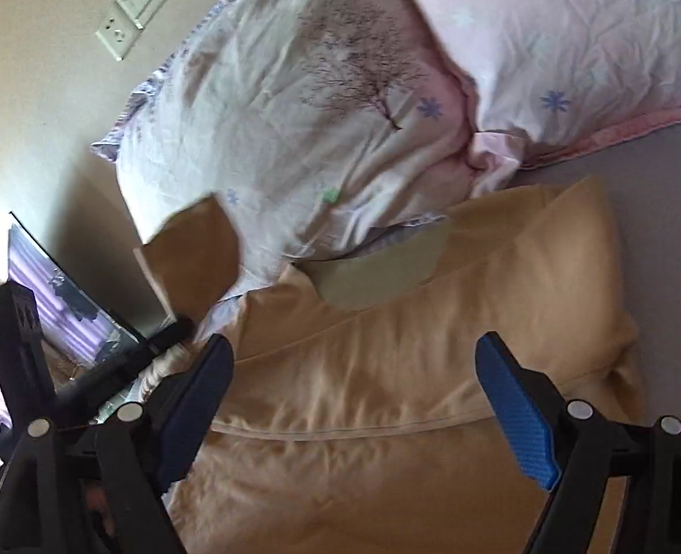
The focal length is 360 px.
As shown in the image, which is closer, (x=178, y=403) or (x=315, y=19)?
(x=178, y=403)

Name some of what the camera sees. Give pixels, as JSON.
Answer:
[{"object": "monitor", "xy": [59, 290]}]

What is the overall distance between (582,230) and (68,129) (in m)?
0.927

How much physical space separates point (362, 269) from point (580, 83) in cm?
28.5

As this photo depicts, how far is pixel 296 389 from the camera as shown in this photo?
316 millimetres

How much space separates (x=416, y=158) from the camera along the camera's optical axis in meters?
0.328

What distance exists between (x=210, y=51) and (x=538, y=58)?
0.328 m

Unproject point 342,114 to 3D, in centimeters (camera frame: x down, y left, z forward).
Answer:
(-15.6, -0.1, 32.0)

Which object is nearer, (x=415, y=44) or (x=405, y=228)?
(x=415, y=44)

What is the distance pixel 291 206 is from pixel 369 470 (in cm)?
27.1

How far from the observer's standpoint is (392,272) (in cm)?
34.8

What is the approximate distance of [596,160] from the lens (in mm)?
261

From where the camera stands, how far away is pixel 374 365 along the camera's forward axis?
0.923 feet

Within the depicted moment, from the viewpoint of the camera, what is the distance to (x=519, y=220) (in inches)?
10.50

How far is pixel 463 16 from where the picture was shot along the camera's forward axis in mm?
228

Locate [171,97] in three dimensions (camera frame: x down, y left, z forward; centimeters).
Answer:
(-21.2, 20.8, 35.7)

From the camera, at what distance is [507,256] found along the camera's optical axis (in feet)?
0.851

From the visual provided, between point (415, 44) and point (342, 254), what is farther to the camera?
point (342, 254)
